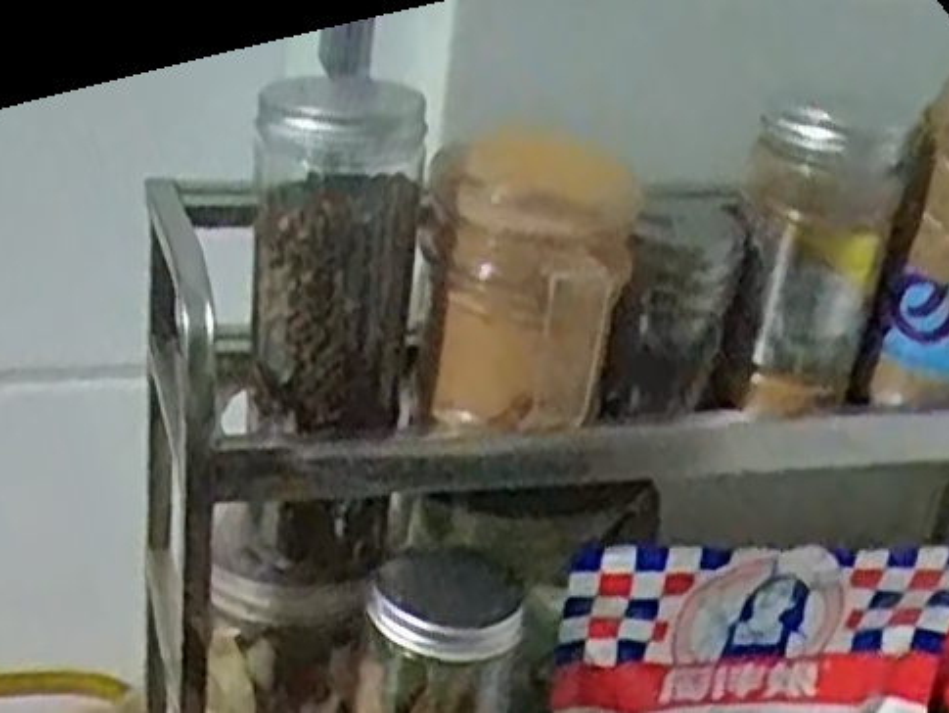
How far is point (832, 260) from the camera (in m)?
0.476
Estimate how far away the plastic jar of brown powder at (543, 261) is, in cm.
43.5
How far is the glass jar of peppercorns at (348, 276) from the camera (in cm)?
43.8
